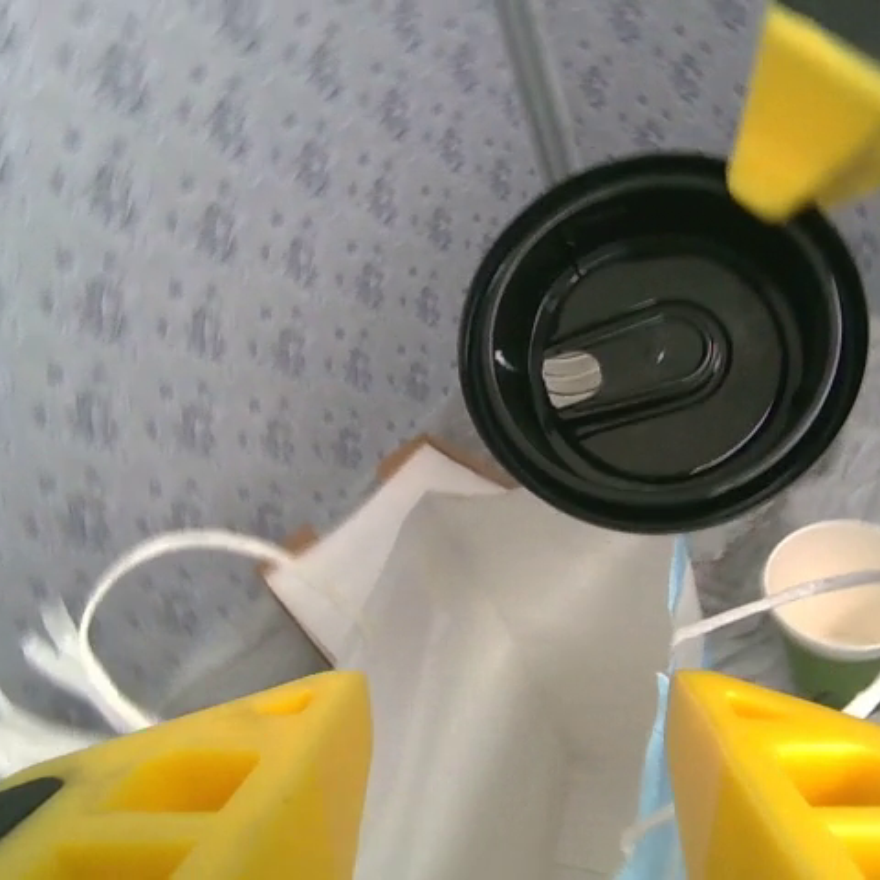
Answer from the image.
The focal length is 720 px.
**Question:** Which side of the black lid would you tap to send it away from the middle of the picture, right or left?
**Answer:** left

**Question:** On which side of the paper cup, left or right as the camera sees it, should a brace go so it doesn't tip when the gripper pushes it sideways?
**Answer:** right

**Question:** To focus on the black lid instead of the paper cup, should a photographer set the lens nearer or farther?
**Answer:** nearer

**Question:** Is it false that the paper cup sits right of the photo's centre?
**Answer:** no

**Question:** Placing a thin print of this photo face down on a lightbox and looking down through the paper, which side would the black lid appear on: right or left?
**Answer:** left

